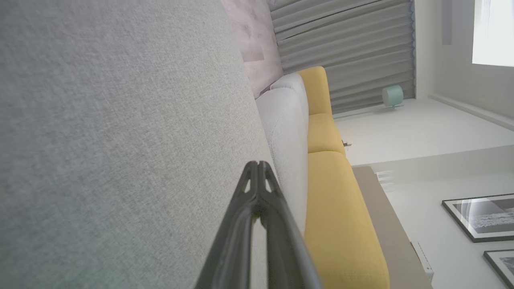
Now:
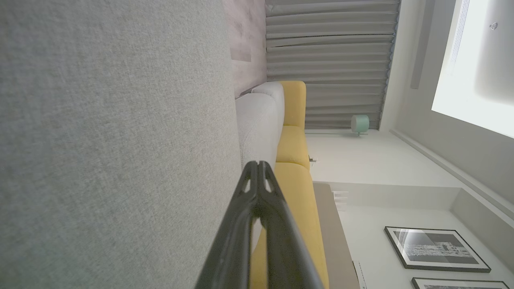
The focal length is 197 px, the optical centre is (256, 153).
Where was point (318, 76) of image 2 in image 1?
[336, 57]
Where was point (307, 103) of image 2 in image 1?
[330, 87]
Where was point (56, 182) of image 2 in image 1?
[117, 185]
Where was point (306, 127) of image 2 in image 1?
[334, 112]
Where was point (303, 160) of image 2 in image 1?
[337, 146]
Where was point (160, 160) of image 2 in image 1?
[196, 159]
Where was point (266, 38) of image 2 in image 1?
[275, 33]
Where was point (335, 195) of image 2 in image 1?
[379, 176]
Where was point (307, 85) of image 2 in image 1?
[327, 68]
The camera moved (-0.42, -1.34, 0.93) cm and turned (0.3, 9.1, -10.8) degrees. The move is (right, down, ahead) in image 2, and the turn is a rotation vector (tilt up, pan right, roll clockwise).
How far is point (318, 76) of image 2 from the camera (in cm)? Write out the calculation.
Same point in image 1: (336, 57)
Lens distortion: small
Without the rotation = (336, 57) rotated by (-0.3, -9.1, 10.8) degrees = (317, 76)
Disparity in x = 317 - 318 = -1 px, too small to triangulate
Depth ≈ 329.9 cm
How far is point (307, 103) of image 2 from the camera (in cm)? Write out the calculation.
Same point in image 1: (330, 87)
Lens distortion: small
Without the rotation = (330, 87) rotated by (-0.3, -9.1, 10.8) degrees = (306, 103)
Disparity in x = 306 - 307 = -1 px, too small to triangulate
Depth ≈ 349.3 cm
